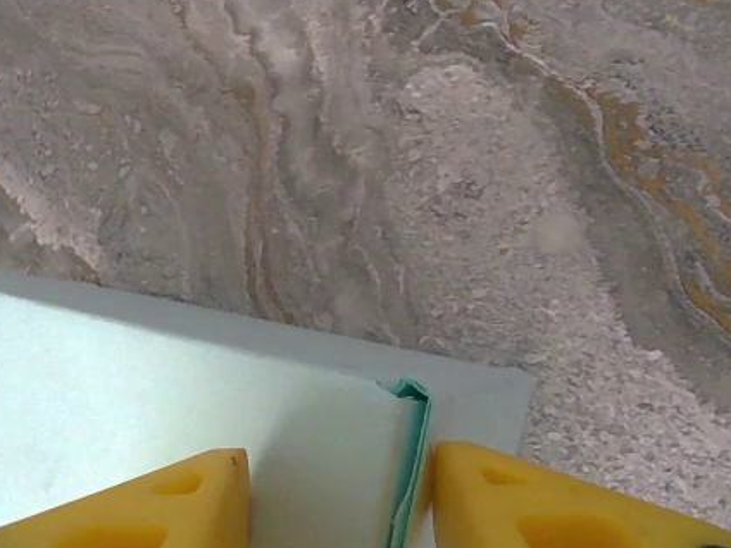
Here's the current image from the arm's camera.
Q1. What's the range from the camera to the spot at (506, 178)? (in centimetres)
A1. I'd estimate 19.2 cm.

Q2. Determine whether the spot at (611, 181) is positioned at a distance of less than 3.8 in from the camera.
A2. no

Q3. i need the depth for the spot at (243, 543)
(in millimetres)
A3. I'd say 89 mm.

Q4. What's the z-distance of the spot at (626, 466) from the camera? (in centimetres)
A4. 17.5 cm, roughly.

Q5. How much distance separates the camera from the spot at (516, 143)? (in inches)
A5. Looks like 7.6 in.

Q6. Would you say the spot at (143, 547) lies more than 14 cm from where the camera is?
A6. no

